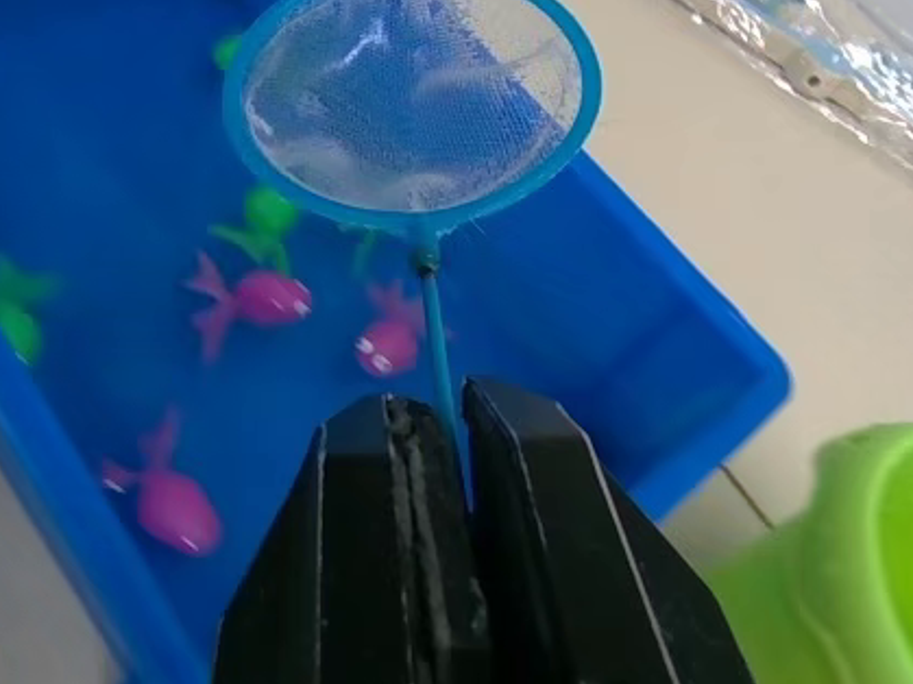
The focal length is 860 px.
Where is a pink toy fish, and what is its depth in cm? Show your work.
Position in the image: (175, 510)
Endpoints: (141, 449), (219, 540)
Apparent size = √((219 − 141)² + (540 − 449)²) = 120 px
Physical size ≈ 3.3 cm
Depth = focal length × physical size / apparent size = 860 × 3.3 / 120 = 23.6 cm
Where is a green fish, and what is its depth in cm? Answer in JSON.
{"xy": [258, 245], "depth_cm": 27.3}
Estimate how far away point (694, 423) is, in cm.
25.8
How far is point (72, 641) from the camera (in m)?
0.204
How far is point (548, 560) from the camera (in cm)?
6.3
